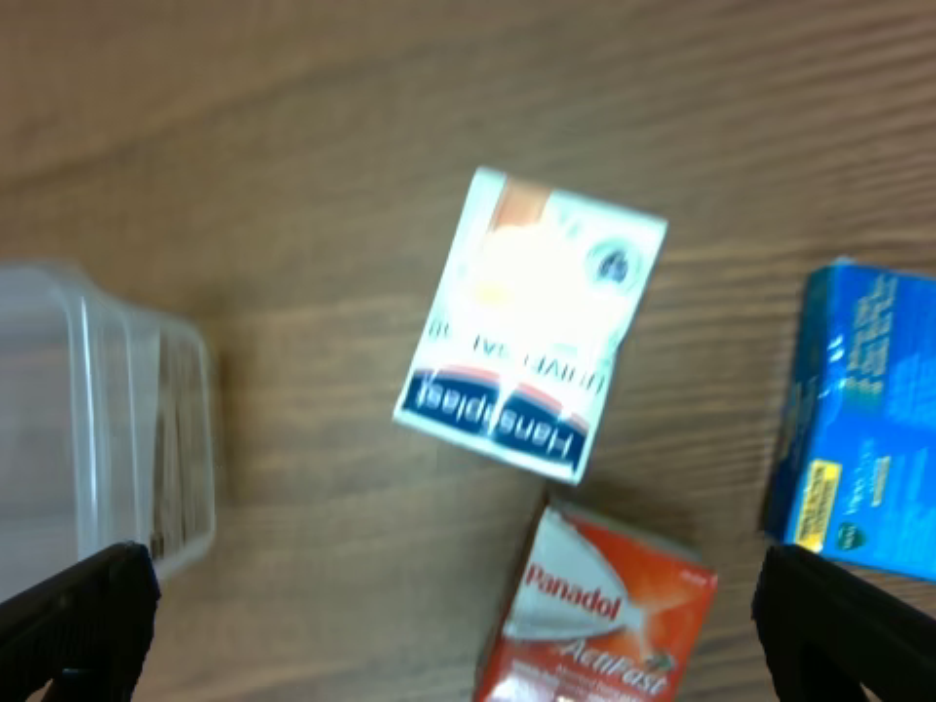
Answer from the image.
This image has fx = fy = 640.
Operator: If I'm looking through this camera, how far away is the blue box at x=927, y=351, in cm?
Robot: 24 centimeters, roughly.
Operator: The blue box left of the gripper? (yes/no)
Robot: no
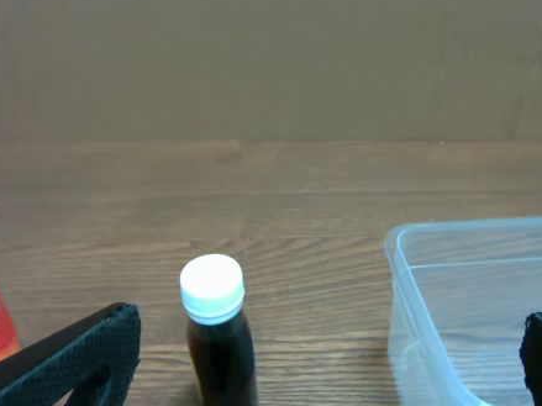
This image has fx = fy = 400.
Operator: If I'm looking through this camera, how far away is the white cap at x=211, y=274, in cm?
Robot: 19 centimeters, roughly.
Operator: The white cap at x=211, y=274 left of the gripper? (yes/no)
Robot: yes
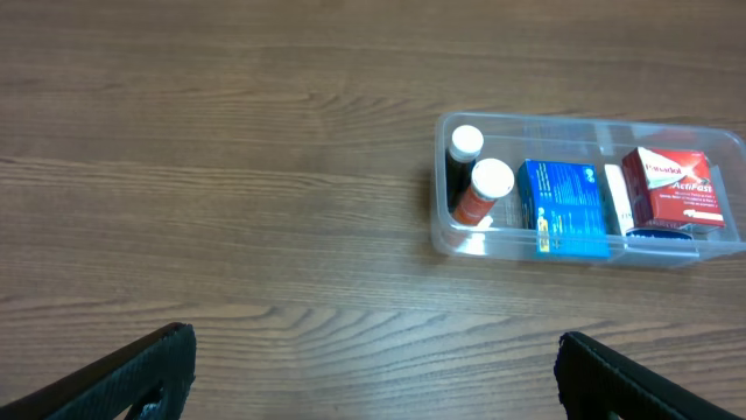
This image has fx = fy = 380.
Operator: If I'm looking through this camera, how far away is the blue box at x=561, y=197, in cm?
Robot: 42 centimeters, roughly.
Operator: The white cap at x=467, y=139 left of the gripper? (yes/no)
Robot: no
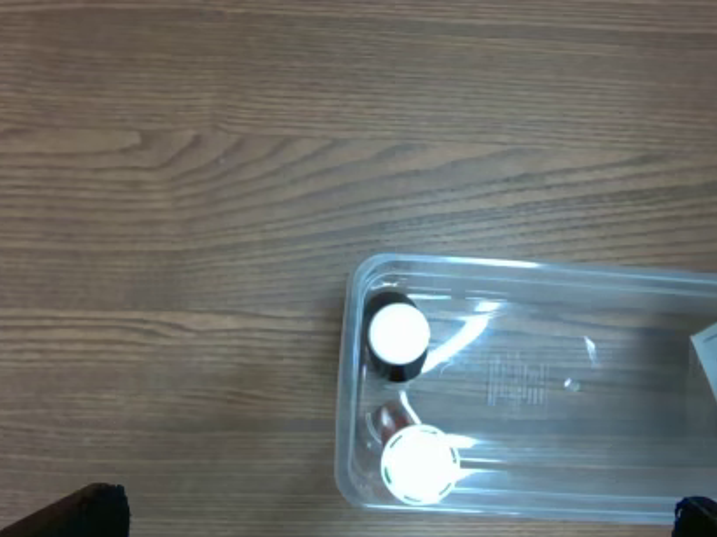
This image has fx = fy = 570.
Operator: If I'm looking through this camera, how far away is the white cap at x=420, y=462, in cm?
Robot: 24 centimeters, roughly.
